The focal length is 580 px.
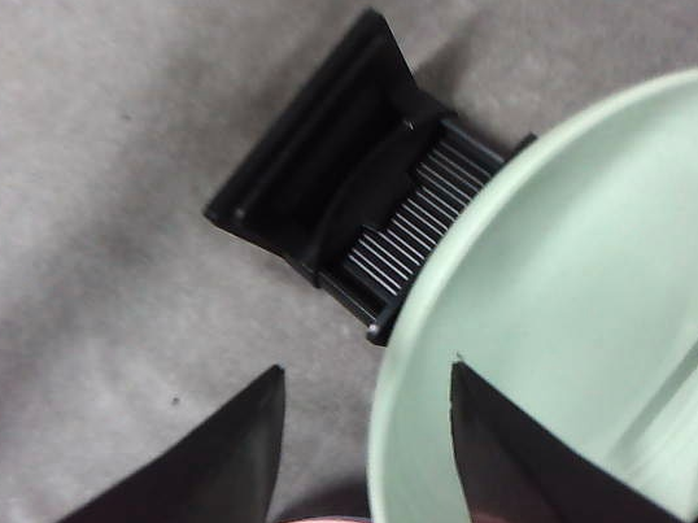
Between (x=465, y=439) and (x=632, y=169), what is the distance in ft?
0.406

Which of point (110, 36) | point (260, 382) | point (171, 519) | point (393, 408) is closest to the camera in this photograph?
point (171, 519)

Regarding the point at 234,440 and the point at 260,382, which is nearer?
the point at 234,440

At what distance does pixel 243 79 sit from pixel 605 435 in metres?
0.276

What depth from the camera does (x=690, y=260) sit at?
0.709ft

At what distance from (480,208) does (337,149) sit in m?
0.148

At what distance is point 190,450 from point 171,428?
264 millimetres

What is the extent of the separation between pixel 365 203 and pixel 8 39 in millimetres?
303

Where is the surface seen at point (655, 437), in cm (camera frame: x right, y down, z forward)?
(12.5, 7.2, 23.8)

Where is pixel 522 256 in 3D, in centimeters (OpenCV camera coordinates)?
(5.4, -0.2, 18.2)

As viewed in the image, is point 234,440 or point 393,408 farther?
point 393,408

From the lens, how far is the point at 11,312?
1.234ft

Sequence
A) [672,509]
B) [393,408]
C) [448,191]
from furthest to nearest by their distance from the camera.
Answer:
[448,191] → [672,509] → [393,408]

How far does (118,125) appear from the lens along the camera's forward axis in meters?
0.378

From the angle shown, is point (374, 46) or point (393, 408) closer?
point (393, 408)

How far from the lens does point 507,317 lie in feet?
0.631

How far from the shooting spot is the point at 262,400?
10.5 centimetres

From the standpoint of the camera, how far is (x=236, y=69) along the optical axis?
1.186 feet

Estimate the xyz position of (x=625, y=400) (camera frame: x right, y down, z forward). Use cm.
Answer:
(11.0, 5.5, 23.2)

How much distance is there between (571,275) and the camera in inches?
7.77

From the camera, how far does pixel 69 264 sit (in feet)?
1.215

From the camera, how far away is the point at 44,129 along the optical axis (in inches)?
15.52

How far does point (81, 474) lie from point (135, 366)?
0.221 ft
